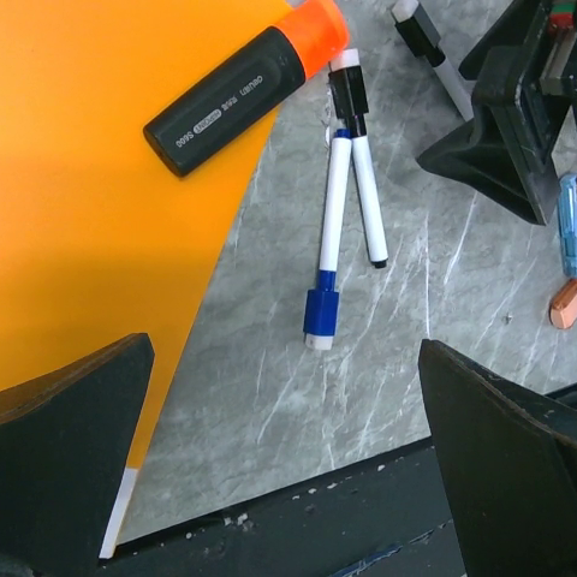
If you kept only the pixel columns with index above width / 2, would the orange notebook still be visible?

No.

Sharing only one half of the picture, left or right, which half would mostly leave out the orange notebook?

Right.

